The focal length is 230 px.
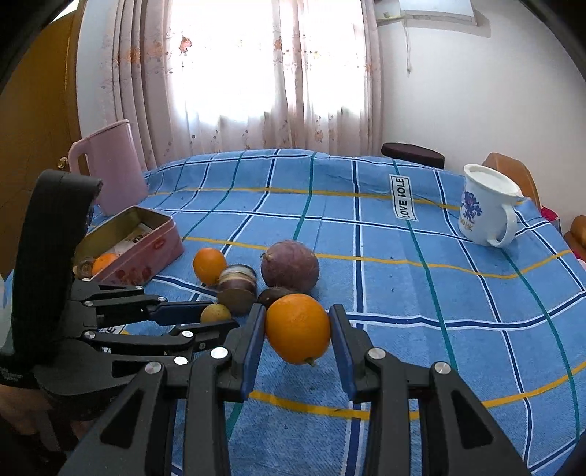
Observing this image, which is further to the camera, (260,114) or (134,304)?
(260,114)

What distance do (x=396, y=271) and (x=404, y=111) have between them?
244.6 cm

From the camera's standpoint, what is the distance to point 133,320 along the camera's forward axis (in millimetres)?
131

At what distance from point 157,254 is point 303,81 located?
1.566 m

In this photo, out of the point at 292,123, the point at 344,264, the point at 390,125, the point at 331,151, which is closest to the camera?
the point at 344,264

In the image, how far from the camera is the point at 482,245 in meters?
0.241

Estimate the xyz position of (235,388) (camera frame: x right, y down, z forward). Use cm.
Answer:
(-2.0, 4.5, 6.3)

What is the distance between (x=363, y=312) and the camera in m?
0.176

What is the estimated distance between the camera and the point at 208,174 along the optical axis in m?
0.435

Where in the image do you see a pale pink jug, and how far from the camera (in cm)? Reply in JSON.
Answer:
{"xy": [114, 164], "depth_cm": 35.5}

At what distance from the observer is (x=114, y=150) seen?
34.0cm

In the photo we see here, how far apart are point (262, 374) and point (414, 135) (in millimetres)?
2535

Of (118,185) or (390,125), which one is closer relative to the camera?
(118,185)

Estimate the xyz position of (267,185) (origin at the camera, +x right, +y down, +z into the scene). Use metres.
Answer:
(-0.050, -0.120, 0.391)

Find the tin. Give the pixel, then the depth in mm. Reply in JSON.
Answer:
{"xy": [139, 252], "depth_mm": 204}

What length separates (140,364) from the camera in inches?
3.04

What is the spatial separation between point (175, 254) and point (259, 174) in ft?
0.751

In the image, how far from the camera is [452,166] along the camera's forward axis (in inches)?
68.80

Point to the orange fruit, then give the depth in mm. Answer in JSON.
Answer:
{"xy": [297, 328], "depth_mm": 105}

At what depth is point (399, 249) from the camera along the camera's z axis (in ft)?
0.795

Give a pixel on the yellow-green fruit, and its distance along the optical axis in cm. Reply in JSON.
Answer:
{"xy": [215, 313], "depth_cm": 15.8}
